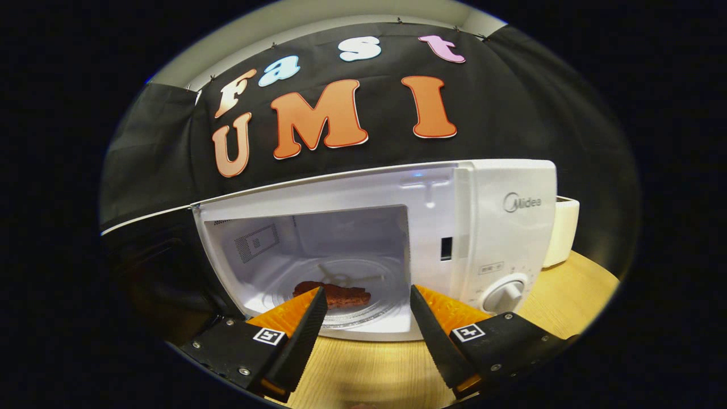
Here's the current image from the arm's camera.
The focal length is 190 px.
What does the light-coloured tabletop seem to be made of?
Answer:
It seems to be made of wood.
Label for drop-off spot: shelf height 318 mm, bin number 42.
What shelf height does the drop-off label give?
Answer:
The label gives a shelf height of 318 mm.
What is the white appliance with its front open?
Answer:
A microwave oven
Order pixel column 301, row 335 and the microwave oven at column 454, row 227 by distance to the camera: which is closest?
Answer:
Pixel column 301, row 335
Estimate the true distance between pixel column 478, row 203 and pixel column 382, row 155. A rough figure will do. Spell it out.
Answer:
Nineteen inches
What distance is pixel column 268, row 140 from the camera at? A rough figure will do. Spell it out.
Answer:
Twenty-two inches
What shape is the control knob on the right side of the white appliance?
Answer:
Round
